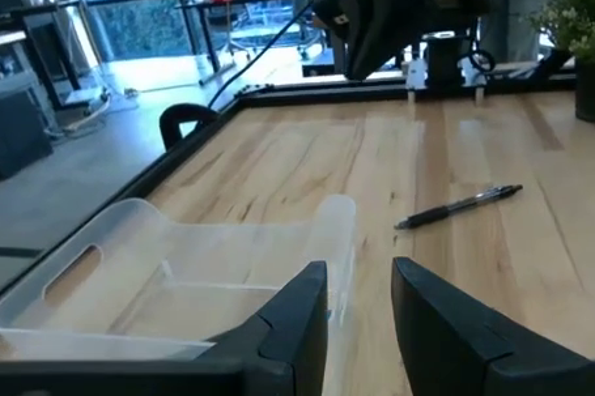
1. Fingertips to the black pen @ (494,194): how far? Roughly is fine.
It measures 35 cm.
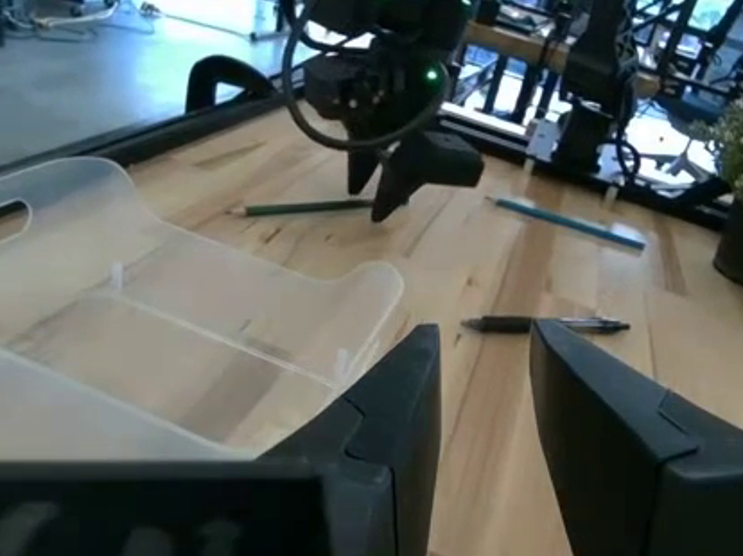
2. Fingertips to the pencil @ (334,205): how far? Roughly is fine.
It measures 42 cm.
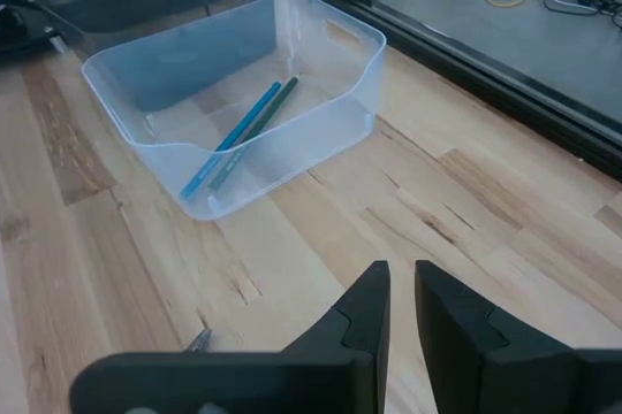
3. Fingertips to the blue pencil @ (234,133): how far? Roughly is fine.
It measures 27 cm.
